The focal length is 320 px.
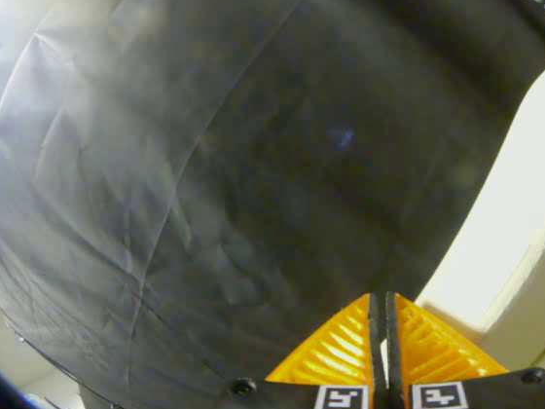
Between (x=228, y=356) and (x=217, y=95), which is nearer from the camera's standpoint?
(x=217, y=95)

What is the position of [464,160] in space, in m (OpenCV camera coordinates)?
(0.331, -0.086, 0.476)

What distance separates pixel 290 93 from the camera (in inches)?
19.81

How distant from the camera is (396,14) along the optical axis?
0.45 metres

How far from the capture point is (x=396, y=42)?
1.505 feet

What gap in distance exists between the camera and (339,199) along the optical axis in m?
0.52

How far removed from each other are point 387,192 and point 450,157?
13.3 centimetres

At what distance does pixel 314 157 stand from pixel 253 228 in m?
0.17

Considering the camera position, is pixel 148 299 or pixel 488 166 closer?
pixel 488 166

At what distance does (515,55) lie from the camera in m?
0.42

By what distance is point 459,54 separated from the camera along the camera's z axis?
0.45m

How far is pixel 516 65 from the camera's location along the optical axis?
1.407ft

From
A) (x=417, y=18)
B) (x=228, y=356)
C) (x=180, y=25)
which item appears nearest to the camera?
(x=417, y=18)

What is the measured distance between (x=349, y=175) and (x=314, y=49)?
0.851 feet

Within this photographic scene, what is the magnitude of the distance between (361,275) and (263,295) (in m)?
0.18

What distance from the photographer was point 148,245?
584mm

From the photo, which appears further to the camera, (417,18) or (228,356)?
(228,356)

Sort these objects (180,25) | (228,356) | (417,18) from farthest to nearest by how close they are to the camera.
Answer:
(228,356) → (180,25) → (417,18)

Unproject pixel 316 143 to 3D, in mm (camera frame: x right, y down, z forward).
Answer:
(70, -113, 509)

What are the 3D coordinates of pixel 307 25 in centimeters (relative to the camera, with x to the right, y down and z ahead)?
(3.7, -35.6, 48.0)

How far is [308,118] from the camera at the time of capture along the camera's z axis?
1.656 ft

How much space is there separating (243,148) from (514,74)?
0.54 meters

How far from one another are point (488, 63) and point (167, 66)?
0.61 m
